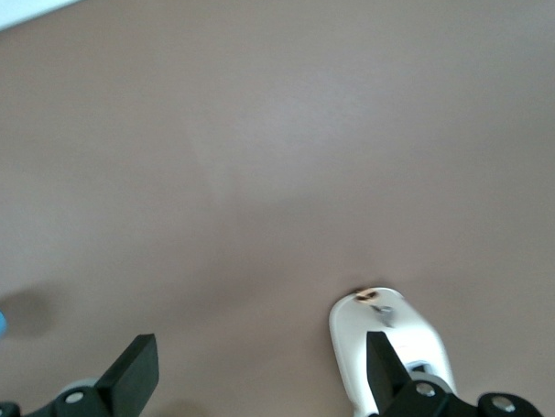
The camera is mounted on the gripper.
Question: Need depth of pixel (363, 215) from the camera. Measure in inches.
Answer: It's roughly 24.3 inches from the lens.

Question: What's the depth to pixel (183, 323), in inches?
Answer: Estimated at 24.8 inches.

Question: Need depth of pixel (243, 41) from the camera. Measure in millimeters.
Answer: It's 572 millimeters away.

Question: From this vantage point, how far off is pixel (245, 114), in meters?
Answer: 0.588 meters from the camera.

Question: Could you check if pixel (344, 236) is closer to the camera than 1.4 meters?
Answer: Yes

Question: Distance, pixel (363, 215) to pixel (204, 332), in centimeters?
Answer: Looks like 34.9 centimeters.

